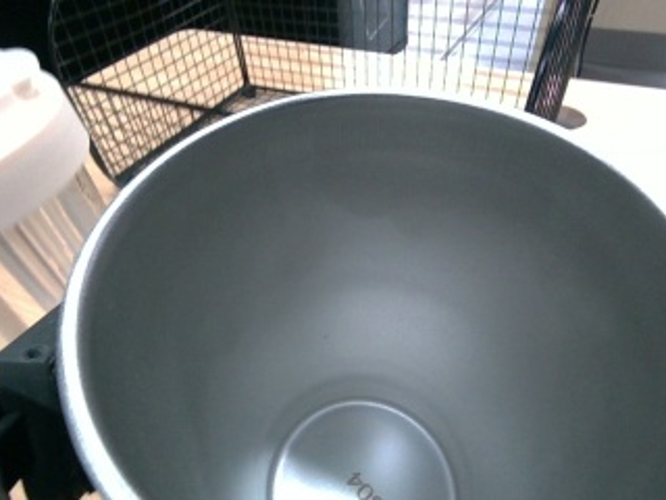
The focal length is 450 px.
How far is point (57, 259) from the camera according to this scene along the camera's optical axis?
149 mm

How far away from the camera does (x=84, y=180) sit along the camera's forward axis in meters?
0.152

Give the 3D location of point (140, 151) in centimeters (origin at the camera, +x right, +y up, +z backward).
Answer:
(-18.7, 9.6, -43.6)

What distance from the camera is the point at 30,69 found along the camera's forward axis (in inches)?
5.46

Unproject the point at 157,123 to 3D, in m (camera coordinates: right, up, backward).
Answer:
(-0.186, 0.133, -0.474)

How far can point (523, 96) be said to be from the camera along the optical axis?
1.472 feet

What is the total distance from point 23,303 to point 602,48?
232.5 centimetres

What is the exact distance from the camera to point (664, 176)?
1.137 ft

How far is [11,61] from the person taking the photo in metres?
0.144

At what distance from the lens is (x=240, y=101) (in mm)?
494

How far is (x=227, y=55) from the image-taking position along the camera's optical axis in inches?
24.12

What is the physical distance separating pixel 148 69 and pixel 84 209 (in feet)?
1.726

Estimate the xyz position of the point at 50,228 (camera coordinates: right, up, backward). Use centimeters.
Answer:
(-9.0, 0.7, -14.2)

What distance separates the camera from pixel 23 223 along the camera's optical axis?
0.134m
